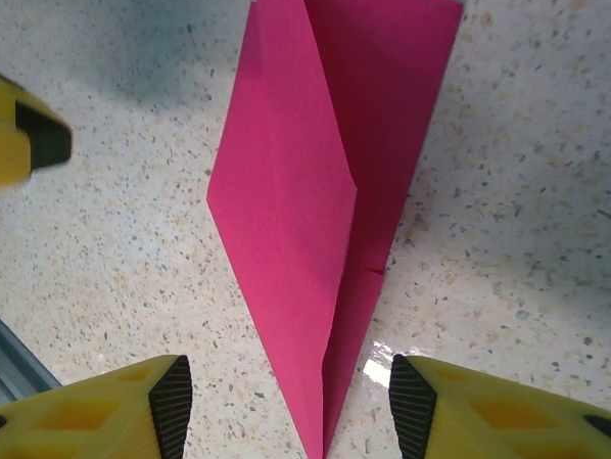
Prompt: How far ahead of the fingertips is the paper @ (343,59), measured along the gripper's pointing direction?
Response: 100 mm

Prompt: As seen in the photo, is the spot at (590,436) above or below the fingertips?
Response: Below

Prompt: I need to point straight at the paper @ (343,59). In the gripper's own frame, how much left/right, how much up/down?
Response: Right: 21 mm / up: 62 mm

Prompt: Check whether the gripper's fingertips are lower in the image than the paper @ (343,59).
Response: Yes

